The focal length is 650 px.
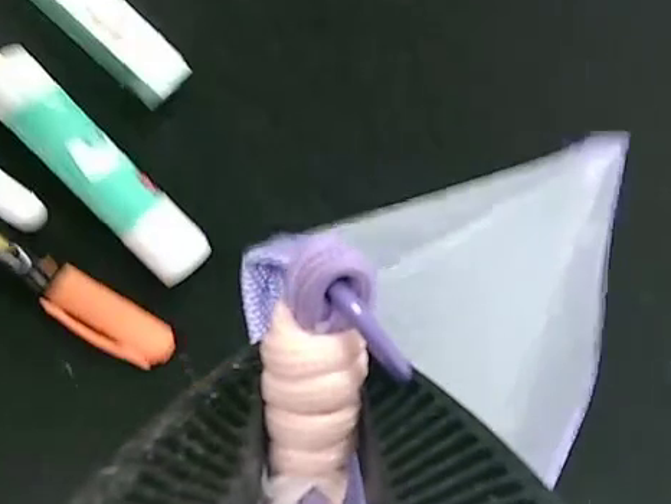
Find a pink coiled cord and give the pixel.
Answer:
(305, 399)

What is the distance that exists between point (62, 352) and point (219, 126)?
9.6 centimetres

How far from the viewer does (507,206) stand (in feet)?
0.986

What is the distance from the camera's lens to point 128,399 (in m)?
0.223

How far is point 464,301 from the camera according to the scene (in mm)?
278

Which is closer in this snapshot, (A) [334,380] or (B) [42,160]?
(A) [334,380]

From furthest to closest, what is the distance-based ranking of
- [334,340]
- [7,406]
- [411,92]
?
1. [411,92]
2. [7,406]
3. [334,340]

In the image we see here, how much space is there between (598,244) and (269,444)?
26.4 cm

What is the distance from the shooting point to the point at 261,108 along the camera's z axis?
0.254m

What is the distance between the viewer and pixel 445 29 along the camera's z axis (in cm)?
29.8

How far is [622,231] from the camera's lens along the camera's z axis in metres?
0.336

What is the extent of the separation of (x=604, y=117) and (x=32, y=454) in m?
0.300

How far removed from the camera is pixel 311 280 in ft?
0.322

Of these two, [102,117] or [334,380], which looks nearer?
[334,380]

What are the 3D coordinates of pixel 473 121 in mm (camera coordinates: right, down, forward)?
(64, -60, 300)

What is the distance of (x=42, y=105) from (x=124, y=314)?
0.226ft

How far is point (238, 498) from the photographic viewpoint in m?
0.091

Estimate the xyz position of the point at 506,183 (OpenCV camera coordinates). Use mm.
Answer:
(80, -32, 304)
